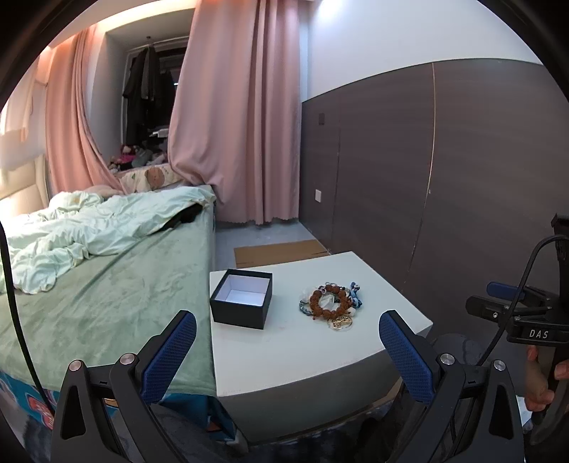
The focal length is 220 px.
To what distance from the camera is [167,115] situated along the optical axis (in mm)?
1925

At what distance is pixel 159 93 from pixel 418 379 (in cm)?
272.2

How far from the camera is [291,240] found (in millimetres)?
1800

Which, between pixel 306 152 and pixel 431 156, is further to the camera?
pixel 306 152

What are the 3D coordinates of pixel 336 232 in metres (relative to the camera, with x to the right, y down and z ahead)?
(0.344, -0.104, 1.483)

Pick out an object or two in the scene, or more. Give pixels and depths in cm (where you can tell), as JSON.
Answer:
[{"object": "dark panelled wall", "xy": [445, 160], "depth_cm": 58.6}, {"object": "open black box", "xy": [242, 299]}, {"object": "white table", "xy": [285, 342], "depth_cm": 37.0}, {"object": "green blanket", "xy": [107, 285], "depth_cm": 46.7}]

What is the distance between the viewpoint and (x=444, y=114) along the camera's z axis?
52.1 cm

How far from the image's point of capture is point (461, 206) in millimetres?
557

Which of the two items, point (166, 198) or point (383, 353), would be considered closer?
point (383, 353)

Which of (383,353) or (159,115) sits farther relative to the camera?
(159,115)

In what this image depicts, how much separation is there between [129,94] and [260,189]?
170.3 centimetres

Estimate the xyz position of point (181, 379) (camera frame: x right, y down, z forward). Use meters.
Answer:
(-0.169, 0.211, 0.277)

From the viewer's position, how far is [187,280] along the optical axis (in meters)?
0.531

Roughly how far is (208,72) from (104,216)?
4.332ft

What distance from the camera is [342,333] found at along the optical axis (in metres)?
0.387

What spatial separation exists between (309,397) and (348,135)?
1.299 meters

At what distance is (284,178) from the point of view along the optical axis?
1872 millimetres

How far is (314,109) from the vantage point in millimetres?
1500
